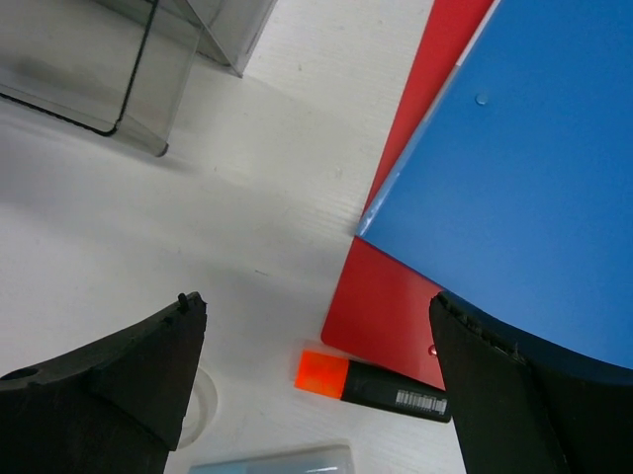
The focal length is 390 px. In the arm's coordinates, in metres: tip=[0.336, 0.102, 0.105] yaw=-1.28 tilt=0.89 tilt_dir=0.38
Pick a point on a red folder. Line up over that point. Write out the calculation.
Red folder: at (391, 316)
Where the gripper would land: (336, 281)
Error right in the image ≈ 0.037 m
Error up in the image ≈ -0.024 m
Image right, in the arm's axes = (cos(yaw), sin(yaw)) = (cos(-1.28), sin(-1.28)) = (0.287, -0.958)
Image up, in the arm's axes = (-sin(yaw), cos(yaw)) = (0.958, 0.287)
Move = error right × image right + error up × image up = 0.037 × (0.287, -0.958) + (-0.024) × (0.958, 0.287) = (-0.012, -0.042) m
Goal = tip + move = (0.336, 0.102) + (-0.012, -0.042) = (0.324, 0.060) m
Length of the move = √((-0.012)² + (-0.042)²) = 0.044 m
Lined up before the move (within 0.02 m)? 0.044 ≥ 0.02, so no
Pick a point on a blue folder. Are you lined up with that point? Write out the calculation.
Blue folder: at (513, 168)
Where the gripper would land: (336, 281)
Error right in the image ≈ 0.115 m
Error up in the image ≈ 0.072 m
Image right, in the arm's axes = (cos(yaw), sin(yaw)) = (cos(-1.28), sin(-1.28)) = (0.287, -0.958)
Image up, in the arm's axes = (-sin(yaw), cos(yaw)) = (0.958, 0.287)
Move = error right × image right + error up × image up = 0.115 × (0.287, -0.958) + 0.072 × (0.958, 0.287) = (0.102, -0.090) m
Goal = tip + move = (0.336, 0.102) + (0.102, -0.090) = (0.438, 0.012) m
Length of the move = √(0.102² + (-0.090)²) = 0.136 m
Lined up (within 0.02 m)? 0.136 ≥ 0.02, so no
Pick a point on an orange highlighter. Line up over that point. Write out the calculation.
Orange highlighter: at (370, 384)
Where the gripper would land: (336, 281)
Error right in the image ≈ 0.022 m
Error up in the image ≈ -0.065 m
Image right, in the arm's axes = (cos(yaw), sin(yaw)) = (cos(-1.28), sin(-1.28)) = (0.287, -0.958)
Image up, in the arm's axes = (-sin(yaw), cos(yaw)) = (0.958, 0.287)
Move = error right × image right + error up × image up = 0.022 × (0.287, -0.958) + (-0.065) × (0.958, 0.287) = (-0.056, -0.040) m
Goal = tip + move = (0.336, 0.102) + (-0.056, -0.040) = (0.280, 0.062) m
Length of the move = √((-0.056)² + (-0.040)²) = 0.069 m
Lined up before the move (within 0.02 m)? 0.069 ≥ 0.02, so no
